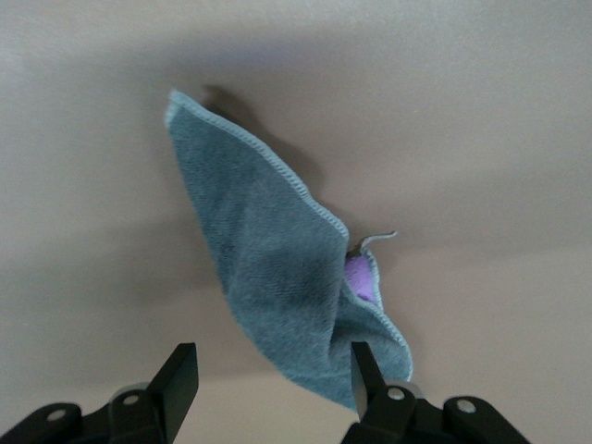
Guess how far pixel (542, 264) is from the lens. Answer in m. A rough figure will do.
0.22 m, roughly.

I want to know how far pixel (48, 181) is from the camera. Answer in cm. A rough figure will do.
Estimated at 21 cm.

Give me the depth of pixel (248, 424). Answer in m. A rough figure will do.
About 0.32 m.

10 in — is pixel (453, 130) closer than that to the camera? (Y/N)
Y.

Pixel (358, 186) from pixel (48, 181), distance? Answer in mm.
183 mm

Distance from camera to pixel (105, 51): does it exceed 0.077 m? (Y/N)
Y.

